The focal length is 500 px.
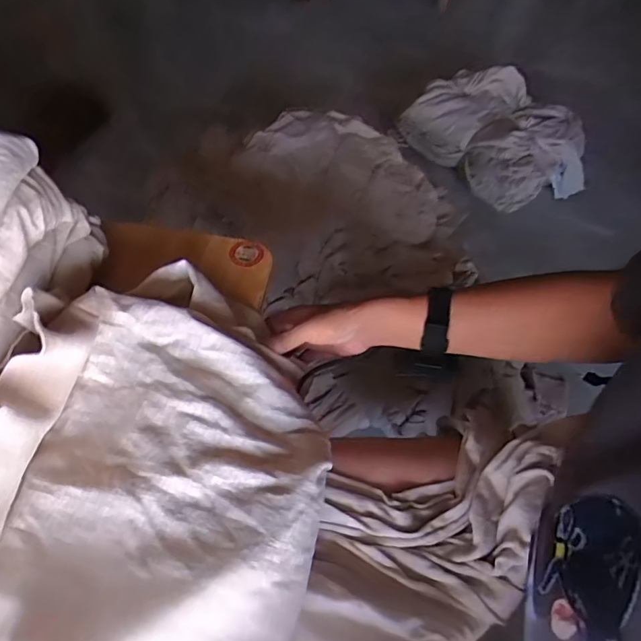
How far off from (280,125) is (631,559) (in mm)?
886

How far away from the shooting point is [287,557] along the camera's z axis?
372 mm

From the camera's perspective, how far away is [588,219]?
1.338m

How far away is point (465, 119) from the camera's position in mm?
1237

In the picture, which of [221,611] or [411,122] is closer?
[221,611]

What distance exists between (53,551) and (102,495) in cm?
4.8

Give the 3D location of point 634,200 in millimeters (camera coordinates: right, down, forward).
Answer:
(846, -321, 1373)

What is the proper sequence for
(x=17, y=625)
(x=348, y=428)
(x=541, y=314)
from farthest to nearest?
(x=348, y=428)
(x=541, y=314)
(x=17, y=625)

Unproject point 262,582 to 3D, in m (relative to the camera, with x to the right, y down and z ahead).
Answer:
(-0.042, 0.190, 0.351)

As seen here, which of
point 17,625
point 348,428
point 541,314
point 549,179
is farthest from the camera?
point 549,179

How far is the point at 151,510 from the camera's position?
377 millimetres

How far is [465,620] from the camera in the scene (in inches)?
15.61

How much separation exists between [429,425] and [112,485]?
609 millimetres

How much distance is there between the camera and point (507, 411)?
977 millimetres

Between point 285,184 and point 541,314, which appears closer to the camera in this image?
point 541,314

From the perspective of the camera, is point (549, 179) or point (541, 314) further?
point (549, 179)

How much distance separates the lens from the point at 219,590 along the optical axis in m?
0.340

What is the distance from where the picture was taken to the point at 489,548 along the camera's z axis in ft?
1.369

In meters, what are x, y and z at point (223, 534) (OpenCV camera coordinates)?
(-0.074, 0.163, 0.371)

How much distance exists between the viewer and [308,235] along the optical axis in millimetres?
916

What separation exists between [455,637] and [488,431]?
0.629ft

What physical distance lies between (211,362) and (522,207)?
3.451 ft

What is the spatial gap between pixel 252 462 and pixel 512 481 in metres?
0.224
